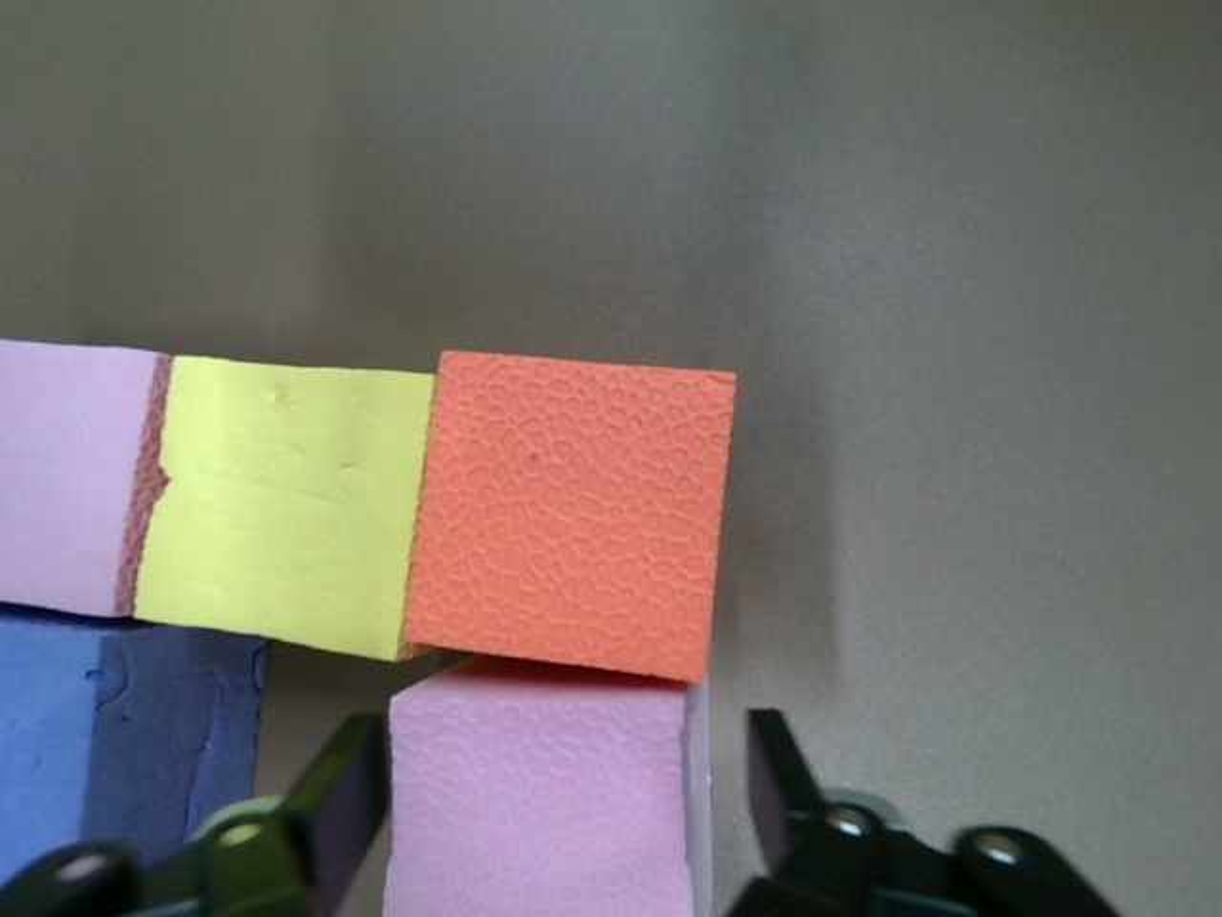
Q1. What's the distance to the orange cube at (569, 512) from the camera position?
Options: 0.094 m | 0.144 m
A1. 0.144 m

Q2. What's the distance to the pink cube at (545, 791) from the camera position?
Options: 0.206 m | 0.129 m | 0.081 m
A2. 0.129 m

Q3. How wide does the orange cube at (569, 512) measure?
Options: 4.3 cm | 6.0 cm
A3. 6.0 cm

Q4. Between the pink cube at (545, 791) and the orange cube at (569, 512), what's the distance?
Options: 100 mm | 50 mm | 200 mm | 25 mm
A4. 50 mm

